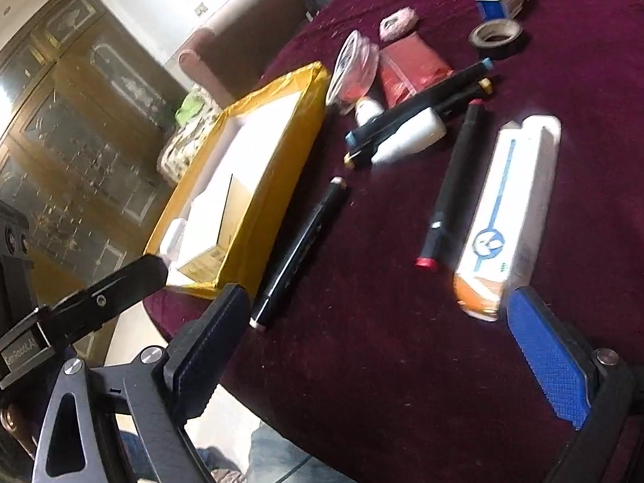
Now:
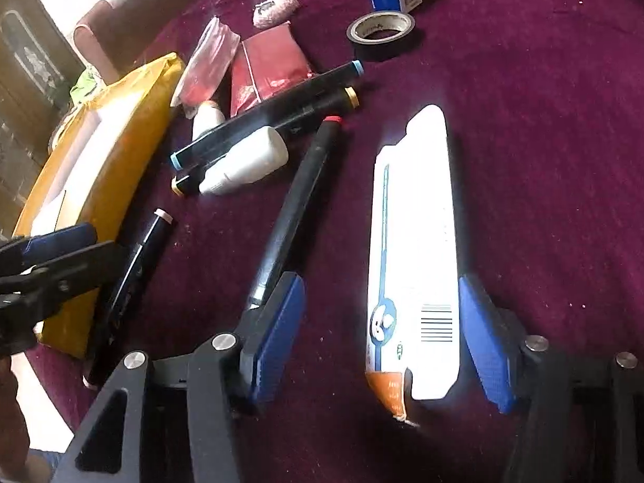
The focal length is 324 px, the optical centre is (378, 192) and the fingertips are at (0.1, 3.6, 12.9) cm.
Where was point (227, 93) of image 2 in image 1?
[379, 90]
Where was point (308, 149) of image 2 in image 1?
[462, 124]
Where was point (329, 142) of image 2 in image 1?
[477, 118]
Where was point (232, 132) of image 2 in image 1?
[398, 115]
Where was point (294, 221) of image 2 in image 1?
[460, 177]
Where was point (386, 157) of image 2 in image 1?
[512, 133]
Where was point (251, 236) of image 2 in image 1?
[422, 191]
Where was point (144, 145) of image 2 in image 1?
[307, 135]
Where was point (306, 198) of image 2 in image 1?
[467, 159]
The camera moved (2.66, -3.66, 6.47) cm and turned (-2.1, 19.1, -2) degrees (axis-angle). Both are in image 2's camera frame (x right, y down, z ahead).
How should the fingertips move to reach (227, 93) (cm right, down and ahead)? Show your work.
Same point in image 1: (379, 90)
Lens distortion: too large to triangulate
Estimated depth ≈ 24.6 cm
Right of the camera ≈ -12.9 cm
Down from the camera ≈ -8.5 cm
Offset = (right, down, depth) - fingertips = (-12.9, -8.5, 24.6) - (0.1, 3.6, 12.9) = (-13.0, -12.1, 11.7) cm
Between the fingers? no
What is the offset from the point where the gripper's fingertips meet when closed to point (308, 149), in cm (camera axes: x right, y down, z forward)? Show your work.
Same point in image 1: (462, 124)
Lens distortion: too large to triangulate
Estimated depth ≈ 18.5 cm
Right of the camera = (x - centre x) · depth / focal length = (308 - 378) · 18.5 / 324 = -4.0 cm
Down from the camera = (y - centre y) · depth / focal length = (149 - 192) · 18.5 / 324 = -2.5 cm
Offset = (right, down, depth) - fingertips = (-4.0, -2.5, 18.5) - (0.1, 3.6, 12.9) = (-4.1, -6.1, 5.6) cm
Between the fingers? no
